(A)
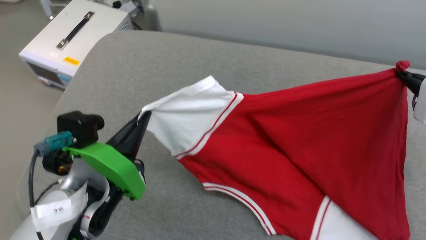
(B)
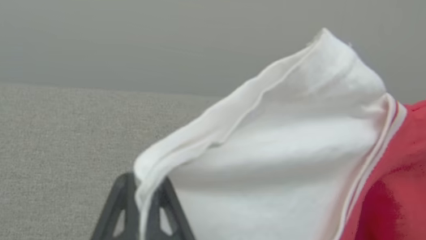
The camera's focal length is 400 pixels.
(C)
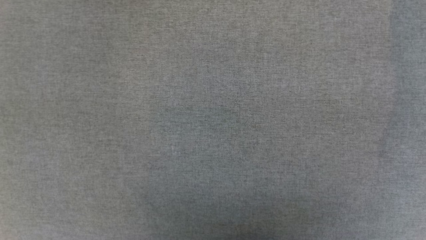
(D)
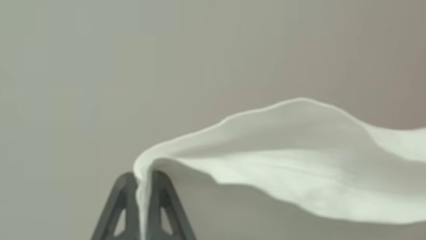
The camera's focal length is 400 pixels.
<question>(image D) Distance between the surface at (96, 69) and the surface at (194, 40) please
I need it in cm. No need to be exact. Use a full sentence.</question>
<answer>A straight line from the surface at (96, 69) to the surface at (194, 40) would be 9 cm long.</answer>
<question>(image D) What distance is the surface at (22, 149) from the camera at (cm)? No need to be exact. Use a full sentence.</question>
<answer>The surface at (22, 149) appears at a camera distance of 31 cm.</answer>
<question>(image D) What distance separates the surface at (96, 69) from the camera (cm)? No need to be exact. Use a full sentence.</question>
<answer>Seen from the camera, the surface at (96, 69) lies at a depth of 31 cm.</answer>
